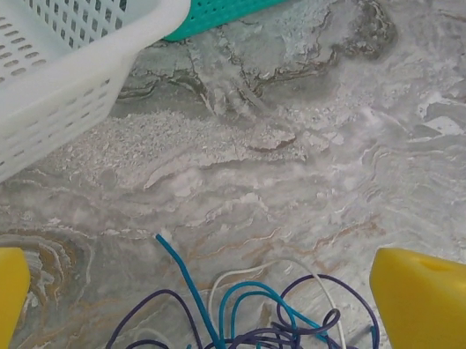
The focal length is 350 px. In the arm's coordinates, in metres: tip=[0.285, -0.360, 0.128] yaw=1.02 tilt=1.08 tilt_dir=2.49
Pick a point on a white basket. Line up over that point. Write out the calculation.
White basket: at (22, 115)
Where the gripper would land: (162, 324)
Offset right in the picture: about -0.059 m
Offset up in the picture: about 0.047 m
Picture right, in the arm's axes = (cos(yaw), sin(yaw)) = (cos(1.02), sin(1.02)) = (0.523, 0.852)
Picture up, in the arm's axes = (-sin(yaw), cos(yaw)) = (-0.852, 0.523)
Move = offset right * picture right + offset up * picture up = -0.059 * (0.523, 0.852) + 0.047 * (-0.852, 0.523) = (-0.071, -0.026) m
Goal = tip + move = (0.285, -0.360) + (-0.071, -0.026) = (0.214, -0.386) m
Length of the move = sqrt((-0.071)^2 + (-0.026)^2) = 0.076 m
Lined up already (within 0.02 m)? 0.076 >= 0.02, so no
